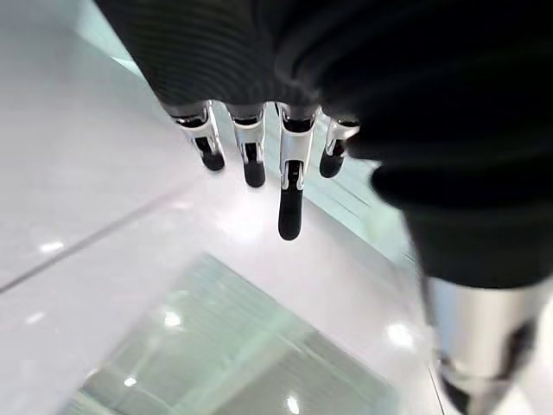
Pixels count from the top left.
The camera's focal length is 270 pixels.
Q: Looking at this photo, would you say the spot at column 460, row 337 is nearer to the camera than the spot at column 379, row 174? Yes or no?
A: no
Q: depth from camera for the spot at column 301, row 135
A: 0.142 metres
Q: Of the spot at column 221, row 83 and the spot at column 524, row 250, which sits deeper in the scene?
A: the spot at column 221, row 83
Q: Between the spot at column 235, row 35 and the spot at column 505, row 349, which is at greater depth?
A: the spot at column 505, row 349
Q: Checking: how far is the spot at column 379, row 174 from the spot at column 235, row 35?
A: 0.046 metres
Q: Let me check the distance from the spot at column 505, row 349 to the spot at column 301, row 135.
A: 0.119 metres
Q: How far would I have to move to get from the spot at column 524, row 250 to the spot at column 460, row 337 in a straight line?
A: 0.054 metres
